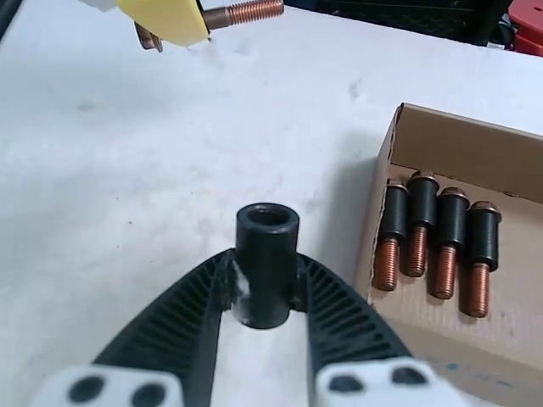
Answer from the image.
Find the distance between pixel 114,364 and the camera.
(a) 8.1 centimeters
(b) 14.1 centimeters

a

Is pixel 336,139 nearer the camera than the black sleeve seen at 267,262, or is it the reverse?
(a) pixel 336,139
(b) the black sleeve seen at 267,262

b

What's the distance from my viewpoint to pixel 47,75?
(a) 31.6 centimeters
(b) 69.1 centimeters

a

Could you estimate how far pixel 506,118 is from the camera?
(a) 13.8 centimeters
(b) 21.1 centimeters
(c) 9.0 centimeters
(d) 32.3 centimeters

d

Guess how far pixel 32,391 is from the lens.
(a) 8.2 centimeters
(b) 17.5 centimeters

b

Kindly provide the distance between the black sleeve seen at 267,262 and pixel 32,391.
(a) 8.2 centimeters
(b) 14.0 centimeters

b

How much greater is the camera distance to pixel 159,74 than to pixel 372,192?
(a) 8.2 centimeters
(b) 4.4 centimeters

a

